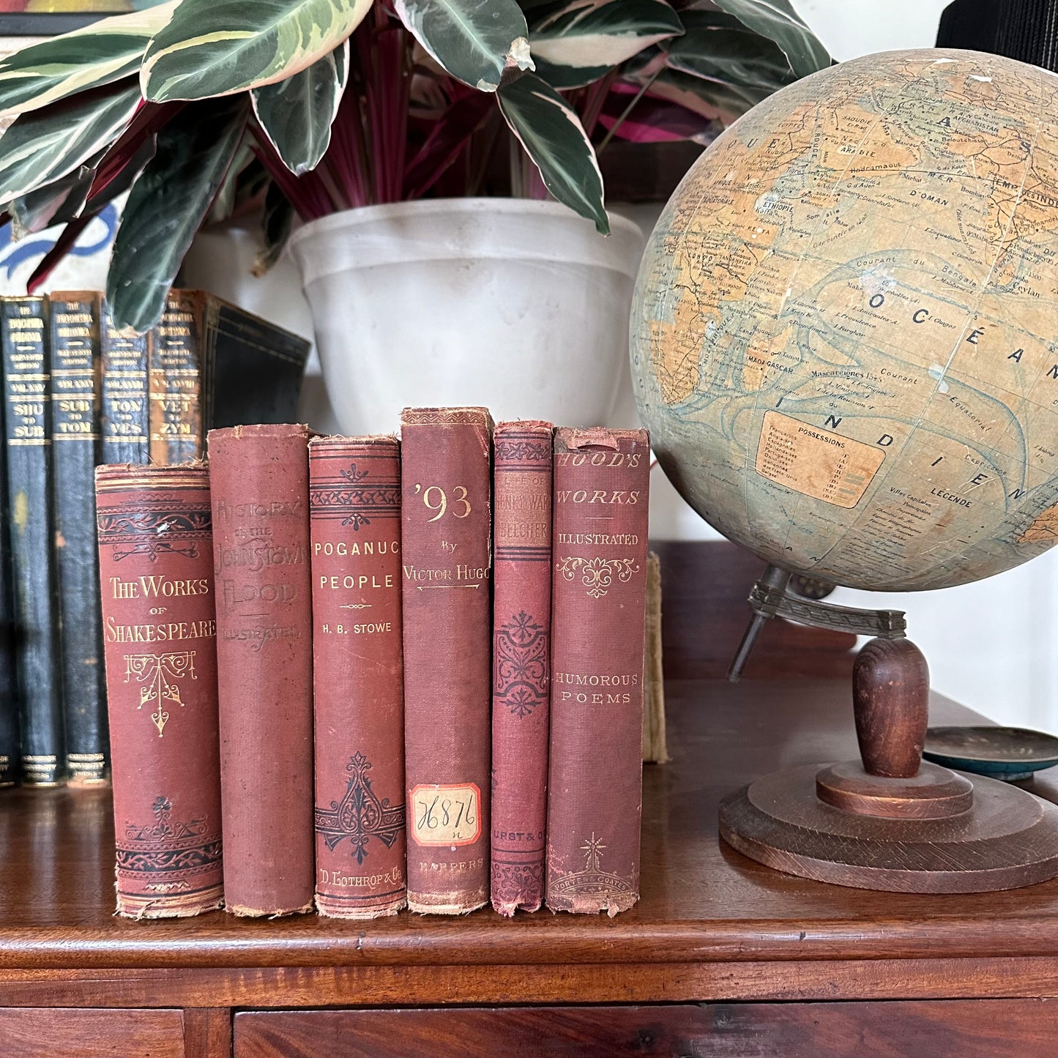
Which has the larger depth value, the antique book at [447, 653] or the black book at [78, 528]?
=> black book
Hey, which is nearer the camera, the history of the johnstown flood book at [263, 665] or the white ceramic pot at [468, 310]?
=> history of the johnstown flood book
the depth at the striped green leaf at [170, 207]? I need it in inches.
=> 26.5
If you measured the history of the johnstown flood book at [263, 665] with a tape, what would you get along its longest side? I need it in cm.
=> 19.0
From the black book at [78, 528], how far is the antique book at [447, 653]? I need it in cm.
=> 24.9
